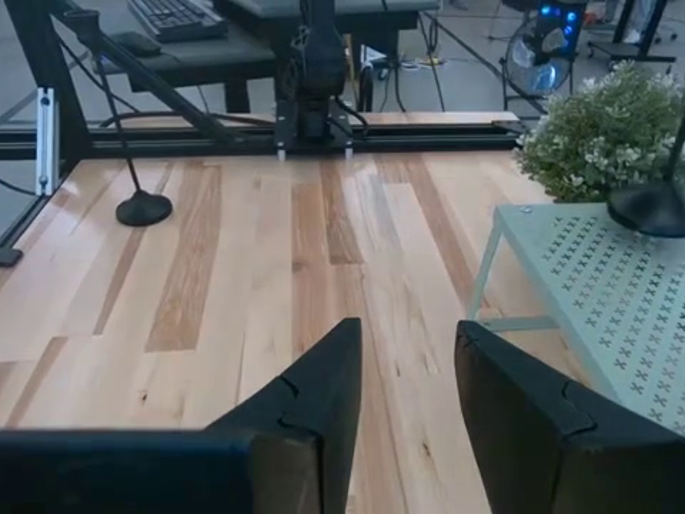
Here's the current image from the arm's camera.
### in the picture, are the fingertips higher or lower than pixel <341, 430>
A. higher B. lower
A

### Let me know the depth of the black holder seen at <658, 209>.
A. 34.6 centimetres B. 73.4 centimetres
A

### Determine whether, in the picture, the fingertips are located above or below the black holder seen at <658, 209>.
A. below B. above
A

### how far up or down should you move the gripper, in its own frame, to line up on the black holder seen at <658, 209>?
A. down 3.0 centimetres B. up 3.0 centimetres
A

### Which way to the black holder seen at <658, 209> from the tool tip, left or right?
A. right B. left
A

